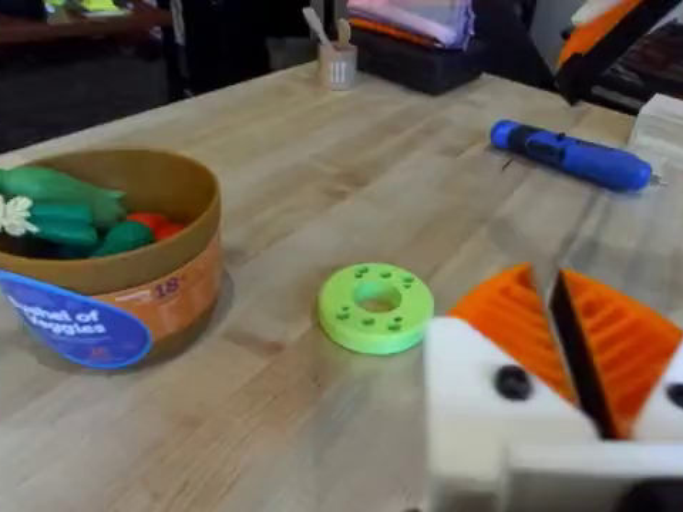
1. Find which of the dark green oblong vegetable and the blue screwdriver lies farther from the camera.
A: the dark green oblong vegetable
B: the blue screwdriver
B
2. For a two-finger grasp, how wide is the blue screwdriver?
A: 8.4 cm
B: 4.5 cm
B
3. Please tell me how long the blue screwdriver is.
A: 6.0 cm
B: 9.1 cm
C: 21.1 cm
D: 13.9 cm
C
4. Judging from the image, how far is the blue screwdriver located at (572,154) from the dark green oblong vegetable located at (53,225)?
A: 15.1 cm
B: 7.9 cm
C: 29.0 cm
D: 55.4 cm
D
